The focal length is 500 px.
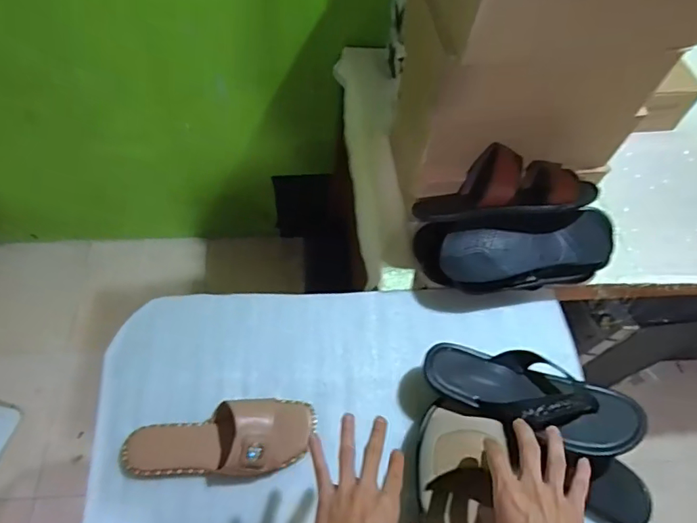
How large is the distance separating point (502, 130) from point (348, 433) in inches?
19.32

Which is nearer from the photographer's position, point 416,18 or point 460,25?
point 460,25

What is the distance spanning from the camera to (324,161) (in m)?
1.40

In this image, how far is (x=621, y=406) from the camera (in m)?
0.67

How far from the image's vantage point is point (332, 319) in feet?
2.50

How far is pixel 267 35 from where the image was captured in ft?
3.71

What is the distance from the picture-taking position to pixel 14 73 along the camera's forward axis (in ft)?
4.93

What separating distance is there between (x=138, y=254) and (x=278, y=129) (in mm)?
788

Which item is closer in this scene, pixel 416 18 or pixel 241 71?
pixel 416 18

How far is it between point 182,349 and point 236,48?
780 mm

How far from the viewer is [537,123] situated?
74.6cm

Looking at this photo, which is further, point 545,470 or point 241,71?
point 241,71

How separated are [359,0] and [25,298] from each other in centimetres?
134.7

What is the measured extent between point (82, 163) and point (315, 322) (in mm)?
1520

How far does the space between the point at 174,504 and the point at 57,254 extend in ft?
4.29

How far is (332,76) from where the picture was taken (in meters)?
1.19

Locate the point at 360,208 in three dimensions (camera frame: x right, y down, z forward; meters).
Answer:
(0.022, -0.098, 0.929)

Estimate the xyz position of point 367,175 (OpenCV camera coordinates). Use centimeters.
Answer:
(3.4, -16.1, 93.6)

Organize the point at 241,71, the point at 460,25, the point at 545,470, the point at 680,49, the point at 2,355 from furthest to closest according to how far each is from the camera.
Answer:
the point at 2,355 > the point at 241,71 > the point at 680,49 > the point at 460,25 > the point at 545,470

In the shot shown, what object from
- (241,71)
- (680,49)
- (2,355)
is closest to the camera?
(680,49)

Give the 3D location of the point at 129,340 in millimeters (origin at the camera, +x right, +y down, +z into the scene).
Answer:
(-312, 112, 685)

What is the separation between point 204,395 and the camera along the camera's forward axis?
0.69m

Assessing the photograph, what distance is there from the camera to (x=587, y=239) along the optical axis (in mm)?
799
